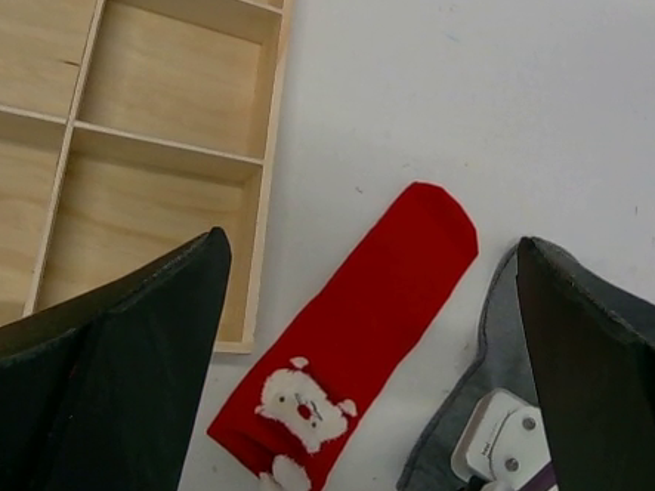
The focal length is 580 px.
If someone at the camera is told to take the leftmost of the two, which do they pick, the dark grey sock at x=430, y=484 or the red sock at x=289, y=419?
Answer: the red sock
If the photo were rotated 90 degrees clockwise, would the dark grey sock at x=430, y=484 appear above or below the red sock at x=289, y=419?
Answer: below
